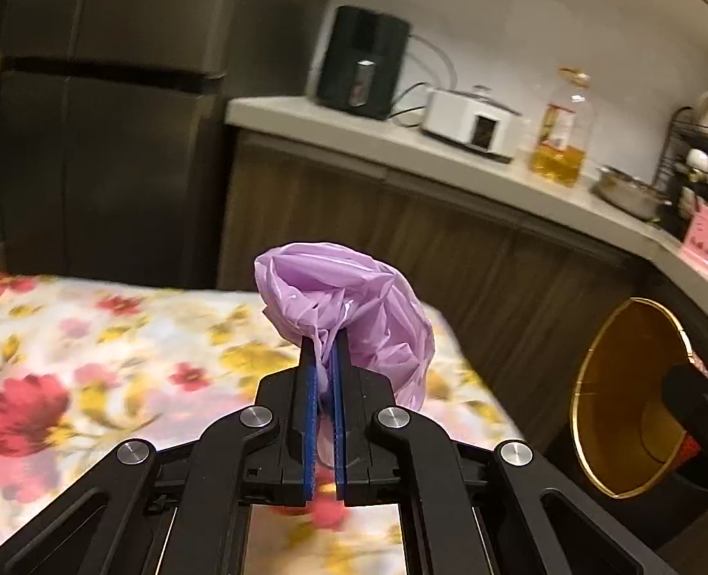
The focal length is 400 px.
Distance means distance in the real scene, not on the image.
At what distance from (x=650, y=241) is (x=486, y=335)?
1.459 feet

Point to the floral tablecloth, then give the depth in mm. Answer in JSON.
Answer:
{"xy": [6, 381], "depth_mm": 199}

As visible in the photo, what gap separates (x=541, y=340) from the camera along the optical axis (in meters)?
0.865

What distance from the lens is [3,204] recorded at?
2.557ft

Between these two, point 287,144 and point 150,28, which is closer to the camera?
point 150,28

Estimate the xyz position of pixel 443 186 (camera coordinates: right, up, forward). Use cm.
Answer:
(17.7, 19.5, 74.0)

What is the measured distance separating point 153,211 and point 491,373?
856 mm

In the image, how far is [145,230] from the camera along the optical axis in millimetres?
729

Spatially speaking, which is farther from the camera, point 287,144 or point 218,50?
point 287,144

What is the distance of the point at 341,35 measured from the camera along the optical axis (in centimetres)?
89.2

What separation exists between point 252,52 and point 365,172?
1.181ft

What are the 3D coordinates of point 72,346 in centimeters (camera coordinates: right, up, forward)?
(-22.6, -5.5, 26.0)

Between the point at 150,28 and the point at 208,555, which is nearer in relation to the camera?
the point at 208,555

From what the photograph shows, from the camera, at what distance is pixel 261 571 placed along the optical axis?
174mm

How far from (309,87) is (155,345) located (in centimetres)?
111.1

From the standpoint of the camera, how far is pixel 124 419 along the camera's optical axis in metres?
0.229

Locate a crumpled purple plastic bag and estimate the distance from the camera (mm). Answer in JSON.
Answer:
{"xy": [363, 309], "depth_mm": 127}

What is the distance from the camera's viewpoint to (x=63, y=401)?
21.5 cm

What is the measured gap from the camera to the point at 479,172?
70.2cm
